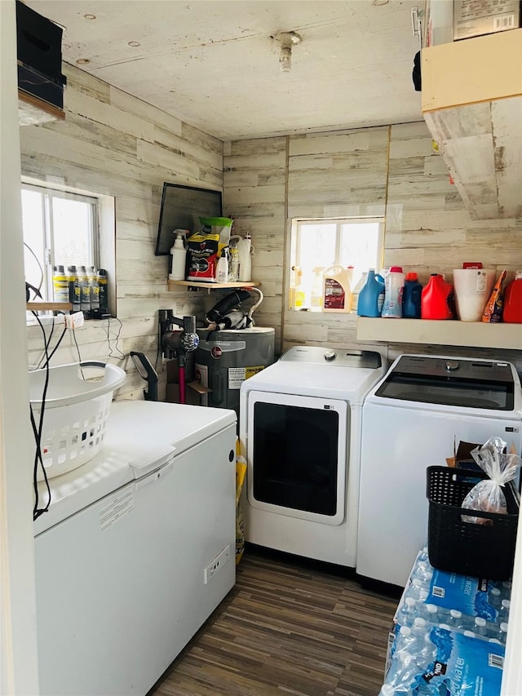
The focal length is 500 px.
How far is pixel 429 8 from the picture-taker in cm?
108

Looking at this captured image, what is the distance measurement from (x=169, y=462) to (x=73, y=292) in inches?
38.1

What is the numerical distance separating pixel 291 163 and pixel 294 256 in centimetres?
58

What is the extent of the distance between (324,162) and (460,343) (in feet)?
4.56

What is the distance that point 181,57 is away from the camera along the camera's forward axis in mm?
2078

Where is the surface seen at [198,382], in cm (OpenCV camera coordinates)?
(-39, 21, 313)

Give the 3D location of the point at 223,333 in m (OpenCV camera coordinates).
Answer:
(-0.23, -0.09, 2.99)

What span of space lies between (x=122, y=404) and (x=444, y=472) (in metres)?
1.47

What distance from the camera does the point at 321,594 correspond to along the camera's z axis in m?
2.38

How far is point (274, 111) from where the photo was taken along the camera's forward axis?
275 centimetres

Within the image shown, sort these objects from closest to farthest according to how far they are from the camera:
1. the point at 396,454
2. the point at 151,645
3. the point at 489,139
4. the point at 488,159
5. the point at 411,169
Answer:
1. the point at 489,139
2. the point at 488,159
3. the point at 151,645
4. the point at 396,454
5. the point at 411,169

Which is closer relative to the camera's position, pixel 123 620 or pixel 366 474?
pixel 123 620

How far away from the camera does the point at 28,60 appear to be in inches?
51.6

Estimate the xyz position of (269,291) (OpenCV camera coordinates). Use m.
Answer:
(0.06, -0.38, 3.35)

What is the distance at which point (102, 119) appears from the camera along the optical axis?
7.62 ft

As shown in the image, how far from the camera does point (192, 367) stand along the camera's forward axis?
10.6ft

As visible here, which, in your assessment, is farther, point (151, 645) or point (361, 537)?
point (361, 537)

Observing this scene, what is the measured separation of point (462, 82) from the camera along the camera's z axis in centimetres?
97

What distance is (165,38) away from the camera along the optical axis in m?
1.91

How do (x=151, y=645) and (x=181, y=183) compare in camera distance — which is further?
(x=181, y=183)

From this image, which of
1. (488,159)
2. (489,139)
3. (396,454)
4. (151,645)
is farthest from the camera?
(396,454)

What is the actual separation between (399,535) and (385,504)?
15 cm

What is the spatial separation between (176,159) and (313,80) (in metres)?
0.94
